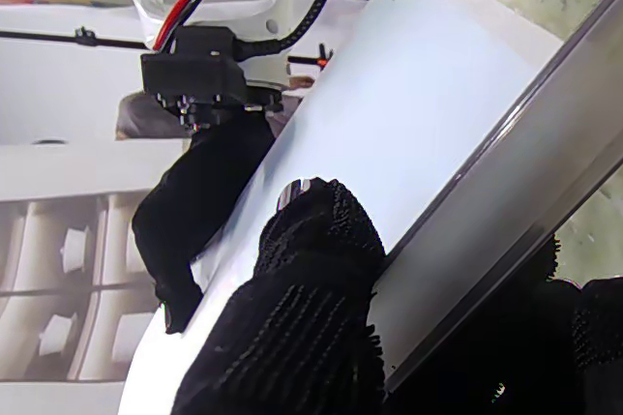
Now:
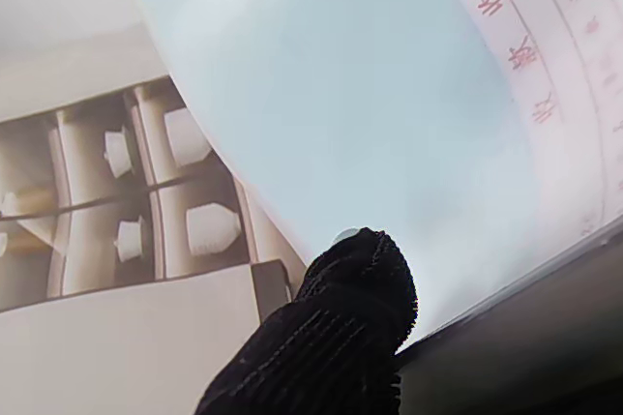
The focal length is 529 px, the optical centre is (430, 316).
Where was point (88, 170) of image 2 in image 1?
[40, 261]
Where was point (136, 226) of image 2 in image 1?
[68, 322]
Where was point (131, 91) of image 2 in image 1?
[105, 197]
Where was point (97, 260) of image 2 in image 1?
[16, 350]
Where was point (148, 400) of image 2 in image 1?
out of view
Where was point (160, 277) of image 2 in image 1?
[72, 377]
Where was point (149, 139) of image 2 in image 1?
[108, 243]
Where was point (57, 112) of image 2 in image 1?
[30, 203]
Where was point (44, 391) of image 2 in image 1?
out of view
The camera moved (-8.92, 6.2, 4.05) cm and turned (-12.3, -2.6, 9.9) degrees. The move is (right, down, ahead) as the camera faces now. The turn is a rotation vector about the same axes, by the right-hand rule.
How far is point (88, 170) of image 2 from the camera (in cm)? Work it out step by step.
Same point in image 1: (40, 261)
Lens distortion: small
With the camera's turn undone = (40, 261) rotated by (12.3, 2.6, -9.9) degrees = (51, 214)
Parallax in y = 214 - 170 = 44 px
Pixels from centre = 214 - 316 = -102 px
Depth = (focal length * move down - pixels from centre * move ahead) / parallax = (529 * 6.2 - (-102) * 4.05) / 44 = (3279.8 - (-413.1)) / 44 = 3692.9 / 44 = 83.9 cm
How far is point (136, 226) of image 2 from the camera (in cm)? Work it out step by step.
Same point in image 1: (68, 322)
Lens distortion: small
With the camera's turn undone = (68, 322) rotated by (12.3, 2.6, -9.9) degrees = (96, 269)
Parallax in y = 269 - 226 = 43 px
Pixels from centre = 269 - 316 = -47 px
Depth = (focal length * move down - pixels from centre * move ahead) / parallax = (529 * 6.2 - (-47) * 4.05) / 43 = (3279.8 - (-190.35)) / 43 = 3470.15 / 43 = 80.7 cm
